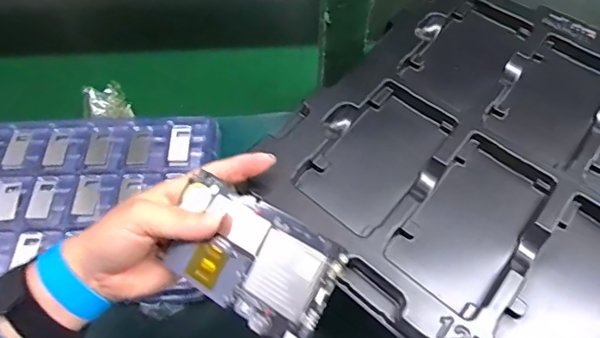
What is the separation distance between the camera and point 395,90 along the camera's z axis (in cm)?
42.2

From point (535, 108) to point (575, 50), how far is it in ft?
0.25

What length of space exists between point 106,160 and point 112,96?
0.09 metres

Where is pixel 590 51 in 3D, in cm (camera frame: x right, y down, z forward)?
(26.3, -10.8, 43.6)

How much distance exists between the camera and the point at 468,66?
1.460 ft

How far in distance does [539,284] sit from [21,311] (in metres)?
0.37

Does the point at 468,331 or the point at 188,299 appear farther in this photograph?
the point at 188,299

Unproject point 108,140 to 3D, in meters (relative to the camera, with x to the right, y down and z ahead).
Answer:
(-0.223, -0.036, 0.568)

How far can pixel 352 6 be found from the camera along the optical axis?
416 mm

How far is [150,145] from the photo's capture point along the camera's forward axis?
22.42 inches

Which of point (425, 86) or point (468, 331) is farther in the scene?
point (425, 86)

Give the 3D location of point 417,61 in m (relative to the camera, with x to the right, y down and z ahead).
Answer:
(0.108, -0.100, 0.440)

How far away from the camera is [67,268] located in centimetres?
33.7

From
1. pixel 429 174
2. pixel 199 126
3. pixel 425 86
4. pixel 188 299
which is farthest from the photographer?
pixel 199 126

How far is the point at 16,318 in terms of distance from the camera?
1.076ft

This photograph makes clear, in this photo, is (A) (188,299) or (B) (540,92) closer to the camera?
(B) (540,92)

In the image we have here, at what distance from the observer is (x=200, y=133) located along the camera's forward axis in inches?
22.27

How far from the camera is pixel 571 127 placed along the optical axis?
1.355 feet

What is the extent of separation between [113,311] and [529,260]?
1.275 feet

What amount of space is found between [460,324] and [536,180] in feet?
0.44

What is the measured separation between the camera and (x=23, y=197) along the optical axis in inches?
20.82

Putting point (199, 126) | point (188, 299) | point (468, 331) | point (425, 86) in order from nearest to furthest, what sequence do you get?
point (468, 331), point (425, 86), point (188, 299), point (199, 126)

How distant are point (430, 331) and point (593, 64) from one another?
0.29 metres
